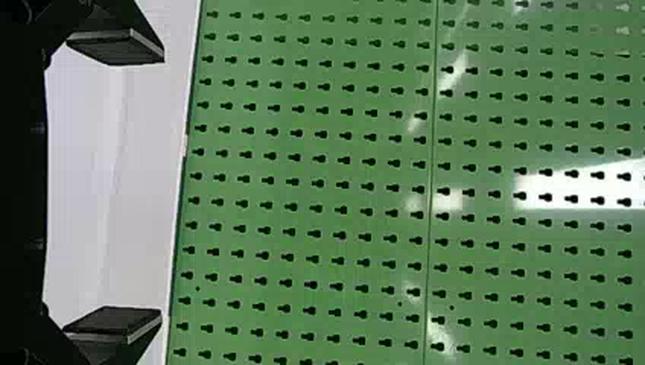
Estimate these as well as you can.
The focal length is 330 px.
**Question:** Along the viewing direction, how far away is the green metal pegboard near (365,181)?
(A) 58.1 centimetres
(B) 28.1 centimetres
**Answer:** (A)

